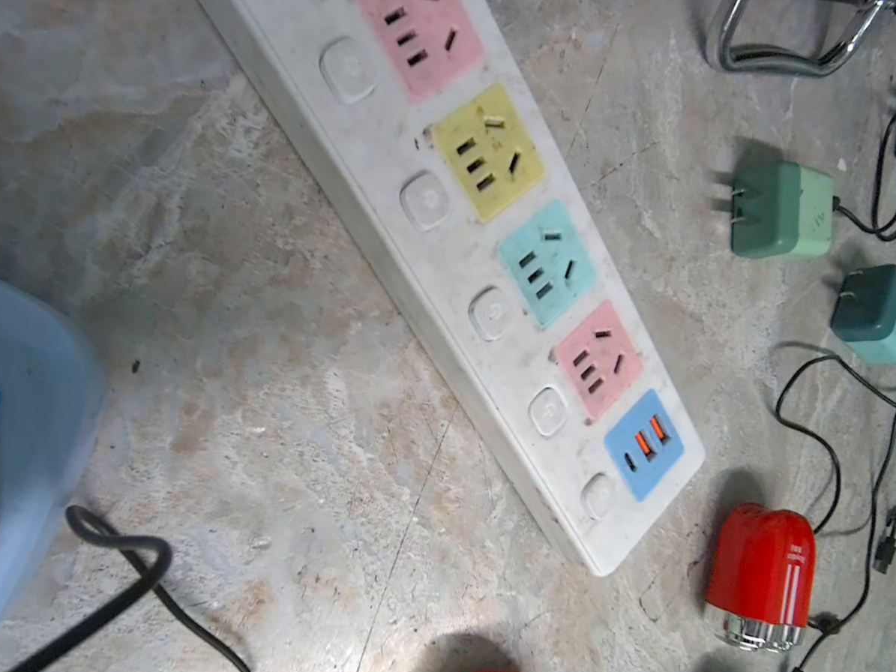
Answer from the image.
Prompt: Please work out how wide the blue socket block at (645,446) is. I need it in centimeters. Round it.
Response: 3 cm

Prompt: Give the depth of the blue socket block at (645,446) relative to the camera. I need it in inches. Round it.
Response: 9 in

